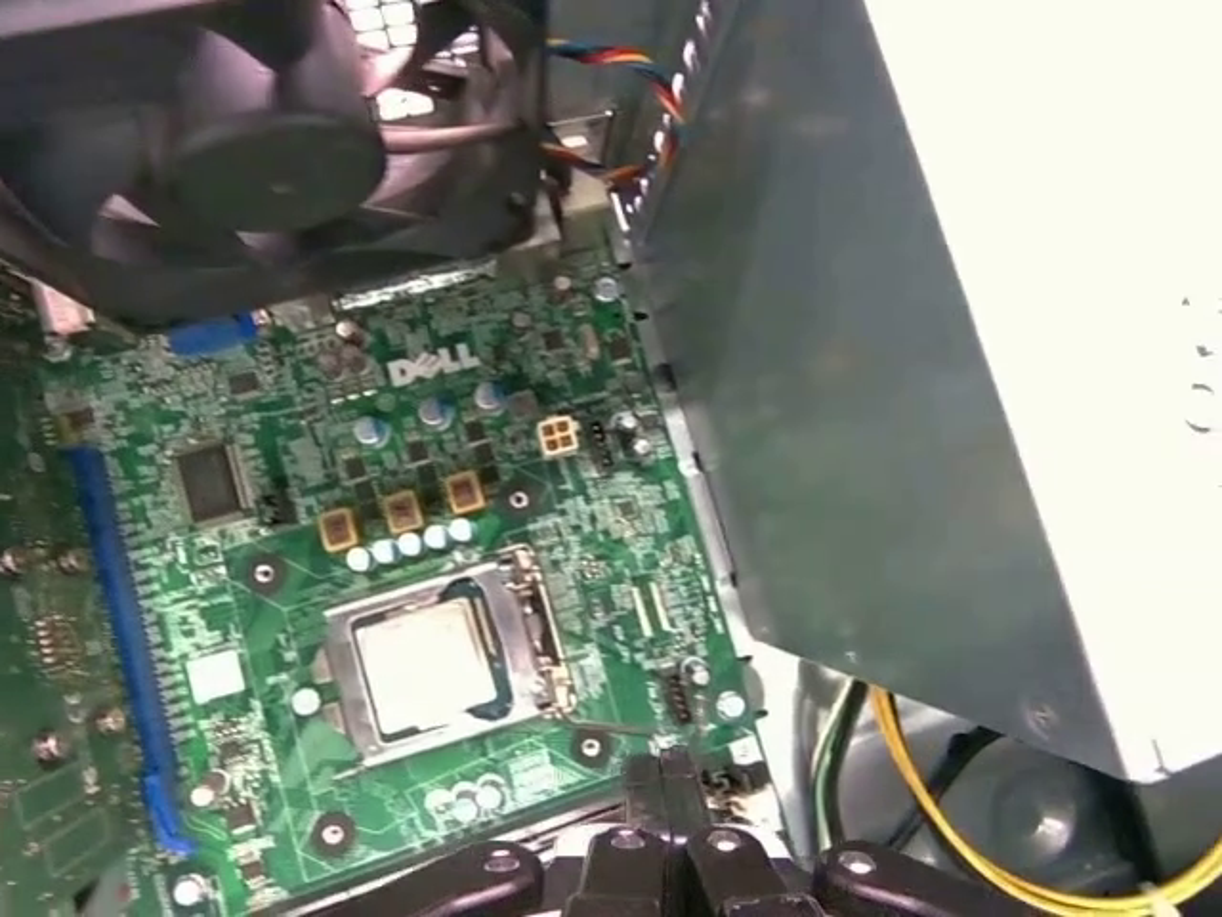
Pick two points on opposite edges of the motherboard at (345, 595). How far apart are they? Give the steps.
True size ≈ 16.7 cm
Endpoints: (82, 645), (698, 530)
Apparent size = √((698 - 82)² + (645 - 530)²) = 627 px
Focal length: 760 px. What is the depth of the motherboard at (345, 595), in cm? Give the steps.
Depth = focal length × true size / apparent size = 760 × 16.7 / 627 = 20.2 cm
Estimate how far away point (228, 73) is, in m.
0.114
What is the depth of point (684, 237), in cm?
19.5
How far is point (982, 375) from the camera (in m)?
0.097
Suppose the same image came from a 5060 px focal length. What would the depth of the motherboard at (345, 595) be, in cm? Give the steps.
Depth = focal length × true size / apparent size = 5060 × 16.7 / 627 = 134.8 cm
